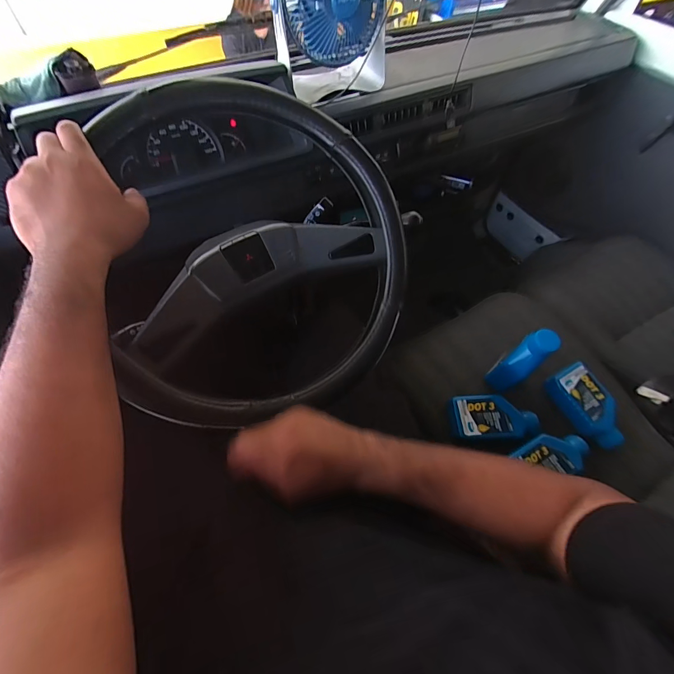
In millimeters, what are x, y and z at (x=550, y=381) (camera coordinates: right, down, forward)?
(390, 81, 622)

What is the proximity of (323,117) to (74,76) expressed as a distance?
388mm

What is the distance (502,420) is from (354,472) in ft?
1.175

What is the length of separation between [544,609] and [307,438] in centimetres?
20.9

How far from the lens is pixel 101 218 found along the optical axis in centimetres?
32.1

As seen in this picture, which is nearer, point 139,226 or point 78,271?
point 78,271

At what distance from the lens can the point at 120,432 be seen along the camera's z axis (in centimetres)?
28.7

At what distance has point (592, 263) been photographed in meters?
0.955

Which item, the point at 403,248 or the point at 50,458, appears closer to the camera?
the point at 50,458

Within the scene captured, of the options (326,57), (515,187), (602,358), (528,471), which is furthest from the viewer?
(515,187)

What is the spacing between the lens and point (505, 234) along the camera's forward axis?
4.946 ft

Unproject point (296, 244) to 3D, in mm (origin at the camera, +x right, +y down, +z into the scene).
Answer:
(-51, -118, 437)

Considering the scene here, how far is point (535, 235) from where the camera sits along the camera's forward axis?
55.45 inches

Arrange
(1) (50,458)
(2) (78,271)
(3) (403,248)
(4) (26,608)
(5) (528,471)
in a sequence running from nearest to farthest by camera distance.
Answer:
1. (4) (26,608)
2. (1) (50,458)
3. (2) (78,271)
4. (5) (528,471)
5. (3) (403,248)

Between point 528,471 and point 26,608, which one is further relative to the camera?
point 528,471

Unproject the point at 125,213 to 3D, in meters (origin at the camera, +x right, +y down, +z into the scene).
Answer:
(-0.211, -0.123, 0.340)

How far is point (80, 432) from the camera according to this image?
0.249 meters

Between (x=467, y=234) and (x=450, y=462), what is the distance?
3.737ft

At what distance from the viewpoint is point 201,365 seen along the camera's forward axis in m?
0.555

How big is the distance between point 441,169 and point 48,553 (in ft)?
3.856

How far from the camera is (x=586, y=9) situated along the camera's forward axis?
0.975 m

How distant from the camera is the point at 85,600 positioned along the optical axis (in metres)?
0.194

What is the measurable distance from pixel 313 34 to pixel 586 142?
3.549 feet
